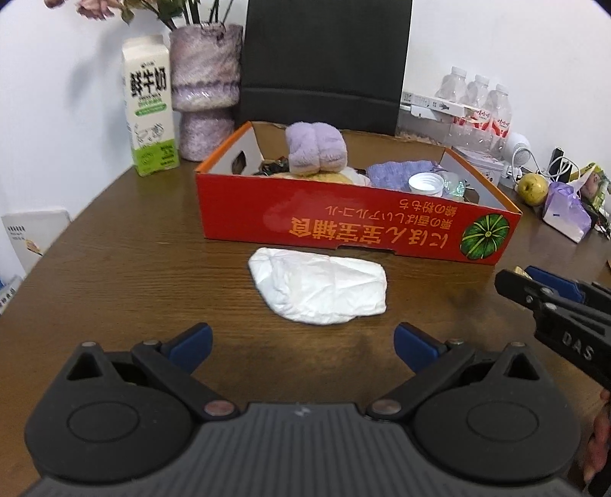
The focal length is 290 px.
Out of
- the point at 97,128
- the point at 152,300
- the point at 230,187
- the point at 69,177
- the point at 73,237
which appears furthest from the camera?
the point at 69,177

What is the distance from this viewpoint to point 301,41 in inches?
13.37

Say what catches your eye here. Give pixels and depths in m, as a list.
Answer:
- white crumpled cloth (319, 285): 0.217 m
- box (344, 229): 0.255 m

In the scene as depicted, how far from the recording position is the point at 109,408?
1.93 inches

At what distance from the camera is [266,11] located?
12.07 inches

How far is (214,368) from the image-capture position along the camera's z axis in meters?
0.166

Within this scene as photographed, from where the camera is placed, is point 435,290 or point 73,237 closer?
point 435,290

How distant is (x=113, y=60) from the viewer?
0.396 m

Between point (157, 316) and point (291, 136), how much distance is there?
0.628 ft

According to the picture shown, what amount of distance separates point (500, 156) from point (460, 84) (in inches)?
7.53

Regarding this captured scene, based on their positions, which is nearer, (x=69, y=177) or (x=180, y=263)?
(x=180, y=263)

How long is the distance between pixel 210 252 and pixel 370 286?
14.8 centimetres

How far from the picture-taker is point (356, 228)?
0.830 ft

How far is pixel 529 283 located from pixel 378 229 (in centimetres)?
14.3

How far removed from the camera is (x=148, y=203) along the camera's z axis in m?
0.329

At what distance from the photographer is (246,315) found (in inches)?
8.01

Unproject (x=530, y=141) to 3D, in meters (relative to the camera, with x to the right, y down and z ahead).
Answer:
(0.584, -0.293, 0.515)

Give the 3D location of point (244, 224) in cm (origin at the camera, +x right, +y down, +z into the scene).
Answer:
(-5.4, -2.8, 25.8)
